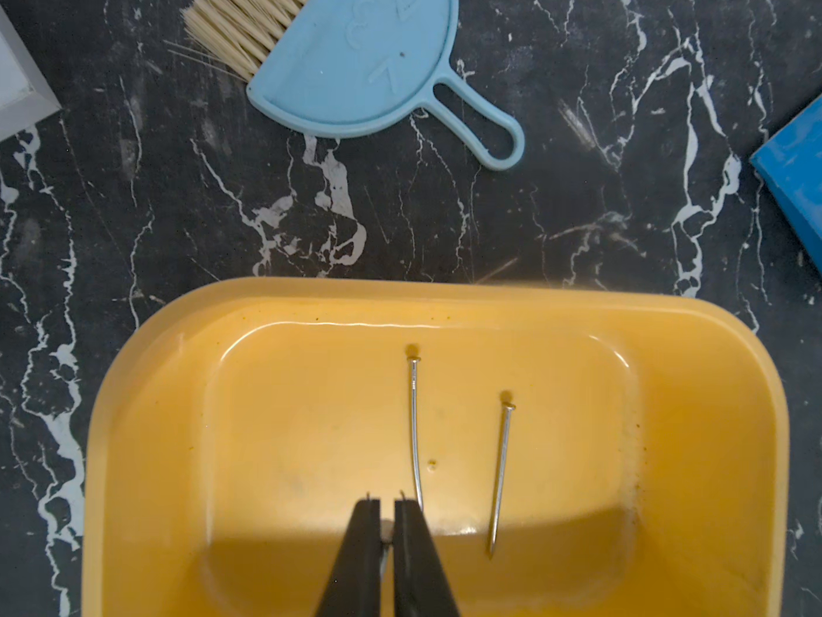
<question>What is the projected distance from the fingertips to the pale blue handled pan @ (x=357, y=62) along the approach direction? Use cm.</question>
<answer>Still 14.3cm.</answer>
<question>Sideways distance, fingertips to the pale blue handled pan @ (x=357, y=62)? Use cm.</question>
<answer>About 1.5cm left.</answer>
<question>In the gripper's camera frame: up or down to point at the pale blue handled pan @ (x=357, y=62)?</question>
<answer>The gripper should go up.</answer>
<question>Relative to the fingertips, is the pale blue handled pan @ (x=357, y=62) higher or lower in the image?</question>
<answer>In the image, the pale blue handled pan @ (x=357, y=62) appears higher than the fingertips.</answer>
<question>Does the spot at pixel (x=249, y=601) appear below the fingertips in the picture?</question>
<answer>Yes.</answer>
